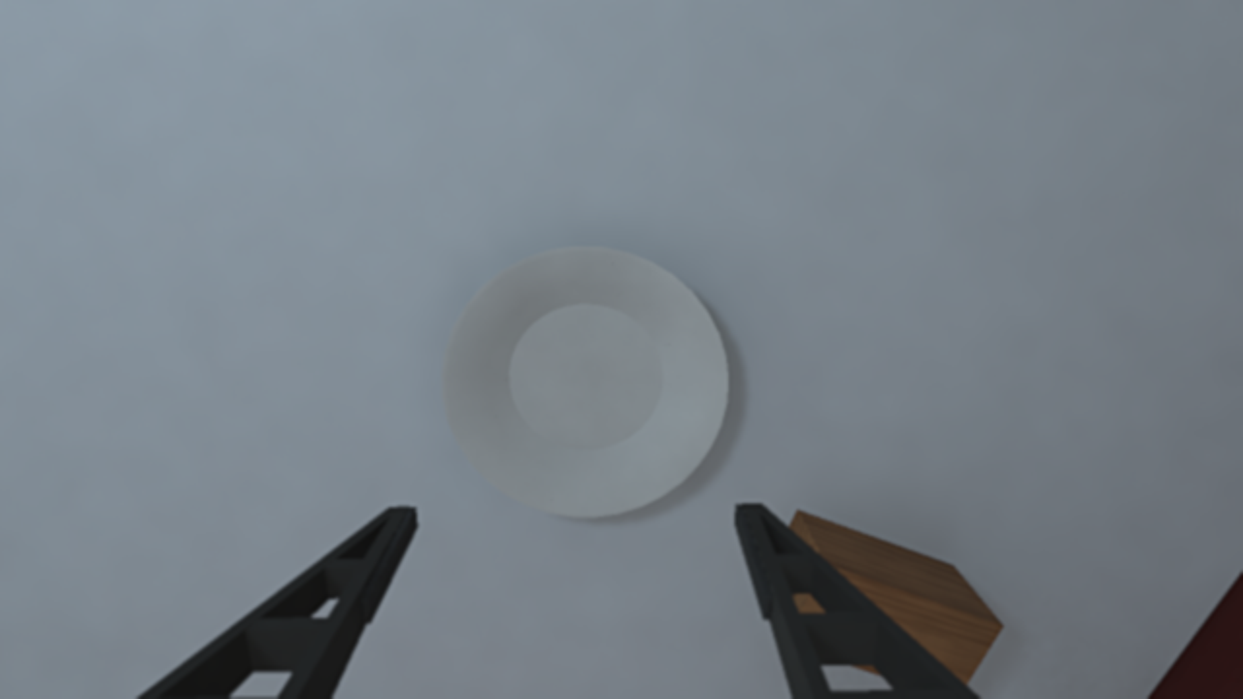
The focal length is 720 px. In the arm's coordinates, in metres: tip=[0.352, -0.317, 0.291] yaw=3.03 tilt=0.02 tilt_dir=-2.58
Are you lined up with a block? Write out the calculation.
Block: at (907, 593)
Where the gripper would land: (590, 306)
Gap right in the image ≈ 0.158 m
Gap up in the image ≈ -0.139 m
Image right, in the arm's axes = (cos(yaw), sin(yaw)) = (cos(3.03), sin(3.03)) = (-0.994, 0.111)
Image up, in the arm's axes = (-sin(yaw), cos(yaw)) = (-0.111, -0.994)
Move = gap right × image right + gap up × image up = 0.158 × (-0.994, 0.111) + (-0.139) × (-0.111, -0.994) = (-0.142, 0.156) m
Target = tip + move = (0.352, -0.317) + (-0.142, 0.156) = (0.210, -0.161) m
Length of the move = √((-0.142)² + 0.156²) = 0.211 m
Lined up (within 0.02 m)? 0.211 ≥ 0.02, so no
